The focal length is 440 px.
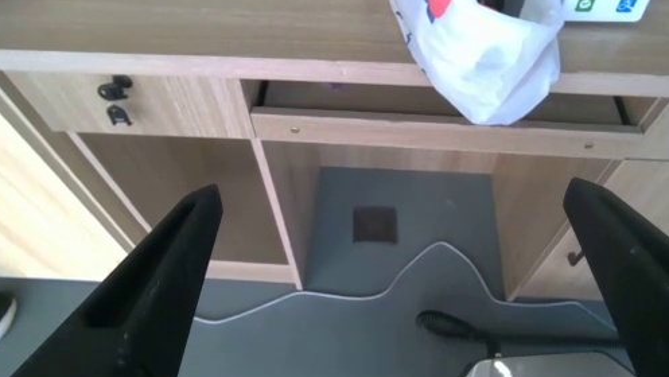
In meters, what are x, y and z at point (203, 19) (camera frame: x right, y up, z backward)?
(-0.151, 0.195, -0.524)

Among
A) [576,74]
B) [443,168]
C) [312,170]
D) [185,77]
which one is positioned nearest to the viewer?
[576,74]

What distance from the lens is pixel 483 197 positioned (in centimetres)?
118.8

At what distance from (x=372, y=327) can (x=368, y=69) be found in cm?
67.9

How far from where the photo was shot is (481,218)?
45.15 inches

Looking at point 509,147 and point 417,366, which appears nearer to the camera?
point 509,147

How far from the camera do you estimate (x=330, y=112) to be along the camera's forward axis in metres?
0.570

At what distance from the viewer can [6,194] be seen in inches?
28.75

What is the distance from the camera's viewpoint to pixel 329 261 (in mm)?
1091

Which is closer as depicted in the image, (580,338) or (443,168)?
(580,338)

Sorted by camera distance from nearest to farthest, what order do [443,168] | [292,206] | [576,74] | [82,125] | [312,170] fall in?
[576,74] < [82,125] < [292,206] < [312,170] < [443,168]

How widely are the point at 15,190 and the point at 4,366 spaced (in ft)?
1.703

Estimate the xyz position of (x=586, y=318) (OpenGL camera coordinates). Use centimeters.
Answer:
(58.3, -30.1, -98.2)

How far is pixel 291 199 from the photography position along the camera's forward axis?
0.873 m

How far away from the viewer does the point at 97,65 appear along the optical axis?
500mm

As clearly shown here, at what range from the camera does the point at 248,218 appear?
3.402ft

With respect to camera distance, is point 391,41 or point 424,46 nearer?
point 424,46

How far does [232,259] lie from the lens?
3.200 ft

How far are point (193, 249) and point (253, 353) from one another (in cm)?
93.8

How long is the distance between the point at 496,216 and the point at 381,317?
414 mm

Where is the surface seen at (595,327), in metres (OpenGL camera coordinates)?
(0.598, -0.319, -0.968)

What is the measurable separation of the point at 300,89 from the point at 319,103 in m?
0.031

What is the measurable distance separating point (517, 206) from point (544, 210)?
152mm
